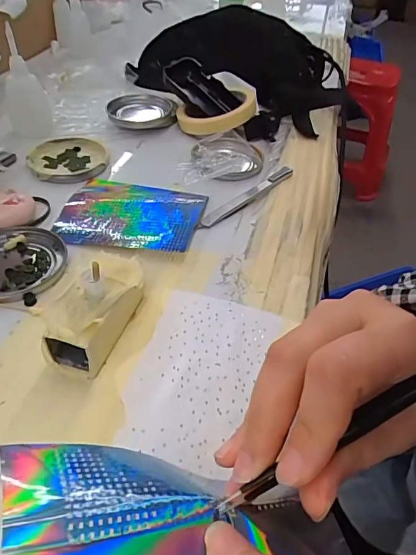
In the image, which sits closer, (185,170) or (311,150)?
(185,170)

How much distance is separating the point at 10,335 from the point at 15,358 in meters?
0.020

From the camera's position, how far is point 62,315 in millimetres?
259

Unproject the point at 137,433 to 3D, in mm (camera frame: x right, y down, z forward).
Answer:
(-40, 89, 244)

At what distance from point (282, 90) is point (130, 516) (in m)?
0.533

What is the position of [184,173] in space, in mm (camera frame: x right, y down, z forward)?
(-23, -104, 429)

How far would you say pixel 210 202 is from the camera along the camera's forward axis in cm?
40.7

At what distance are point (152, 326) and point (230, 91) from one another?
0.368 meters

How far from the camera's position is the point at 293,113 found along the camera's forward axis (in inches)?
21.74

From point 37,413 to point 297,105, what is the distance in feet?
1.561

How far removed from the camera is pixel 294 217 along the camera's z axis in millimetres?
394

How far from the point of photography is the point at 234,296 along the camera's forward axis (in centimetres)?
32.6

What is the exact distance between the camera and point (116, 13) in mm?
905

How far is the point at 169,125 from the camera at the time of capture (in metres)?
0.536

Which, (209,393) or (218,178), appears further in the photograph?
(218,178)

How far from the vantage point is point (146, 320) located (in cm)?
30.3

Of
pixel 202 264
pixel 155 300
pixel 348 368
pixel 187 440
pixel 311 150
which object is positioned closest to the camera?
pixel 348 368

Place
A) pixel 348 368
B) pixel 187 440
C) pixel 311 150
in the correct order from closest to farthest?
pixel 348 368 → pixel 187 440 → pixel 311 150

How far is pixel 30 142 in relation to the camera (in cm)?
51.4

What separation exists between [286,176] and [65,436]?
1.059ft

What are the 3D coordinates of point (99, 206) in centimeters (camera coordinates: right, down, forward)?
(-9.8, -6.4, 39.2)

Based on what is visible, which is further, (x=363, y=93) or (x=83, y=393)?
(x=363, y=93)

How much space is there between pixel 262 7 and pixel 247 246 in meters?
1.257
